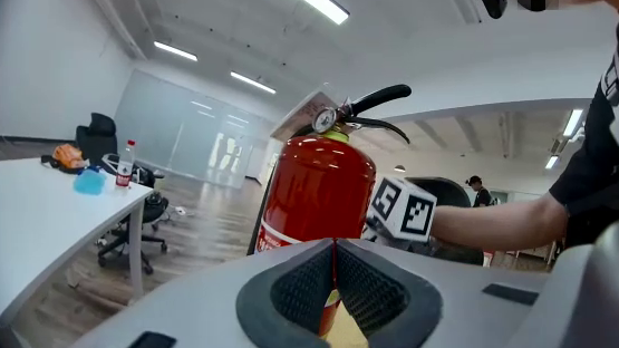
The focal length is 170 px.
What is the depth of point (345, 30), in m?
2.63
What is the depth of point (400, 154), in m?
5.70
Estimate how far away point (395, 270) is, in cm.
6.7
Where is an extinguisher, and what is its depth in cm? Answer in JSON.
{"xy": [318, 193], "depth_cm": 16.5}
